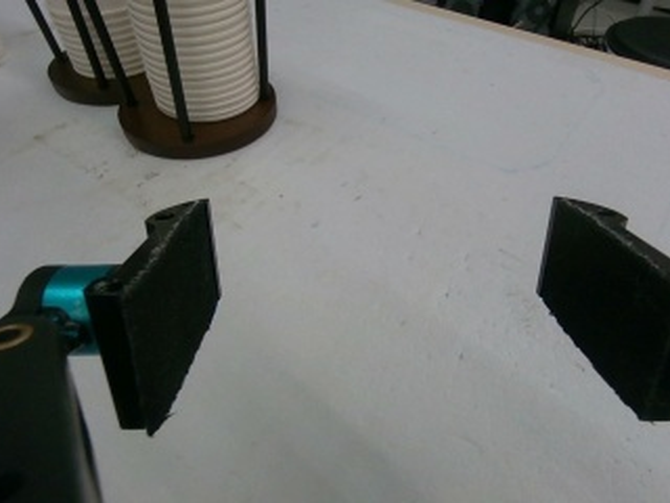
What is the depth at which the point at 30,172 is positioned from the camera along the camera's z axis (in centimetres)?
28.2

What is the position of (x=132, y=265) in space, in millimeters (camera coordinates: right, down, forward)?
(-35, 2, 80)

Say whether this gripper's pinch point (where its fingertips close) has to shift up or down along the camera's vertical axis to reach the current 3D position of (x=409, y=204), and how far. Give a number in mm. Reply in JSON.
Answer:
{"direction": "up", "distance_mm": 33}

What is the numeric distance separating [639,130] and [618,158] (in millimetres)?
43

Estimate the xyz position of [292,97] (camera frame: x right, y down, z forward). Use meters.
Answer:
(-0.032, -0.116, 0.343)

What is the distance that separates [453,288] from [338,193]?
0.089 meters

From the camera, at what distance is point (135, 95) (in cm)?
32.4

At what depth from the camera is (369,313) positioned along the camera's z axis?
207 mm

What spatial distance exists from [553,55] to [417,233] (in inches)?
10.48

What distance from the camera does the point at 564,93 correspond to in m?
0.347

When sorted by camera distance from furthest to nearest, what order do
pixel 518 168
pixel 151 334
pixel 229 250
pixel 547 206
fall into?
pixel 518 168
pixel 547 206
pixel 229 250
pixel 151 334

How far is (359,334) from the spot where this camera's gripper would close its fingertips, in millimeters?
92

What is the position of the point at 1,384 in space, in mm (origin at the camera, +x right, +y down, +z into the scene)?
(-42, 17, 57)

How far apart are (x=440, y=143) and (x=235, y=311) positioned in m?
0.177

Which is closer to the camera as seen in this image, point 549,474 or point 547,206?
point 549,474

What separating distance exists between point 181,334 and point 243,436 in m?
0.096

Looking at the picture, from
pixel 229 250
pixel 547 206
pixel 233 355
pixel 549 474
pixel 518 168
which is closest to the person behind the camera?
pixel 549 474

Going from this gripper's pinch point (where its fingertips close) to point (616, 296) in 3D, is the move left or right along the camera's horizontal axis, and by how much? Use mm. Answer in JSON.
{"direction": "right", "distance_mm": 42}

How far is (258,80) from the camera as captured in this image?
0.310 meters

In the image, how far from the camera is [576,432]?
0.555 ft

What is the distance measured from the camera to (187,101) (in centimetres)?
28.5

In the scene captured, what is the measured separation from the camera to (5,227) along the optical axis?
0.248 metres

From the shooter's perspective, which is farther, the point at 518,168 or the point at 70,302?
the point at 518,168

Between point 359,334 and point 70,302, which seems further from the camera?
point 359,334

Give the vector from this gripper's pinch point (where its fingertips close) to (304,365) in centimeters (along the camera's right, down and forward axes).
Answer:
(-2.3, 4.1, 7.8)

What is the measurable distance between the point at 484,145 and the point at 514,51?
0.516 feet

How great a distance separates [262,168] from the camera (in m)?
0.282
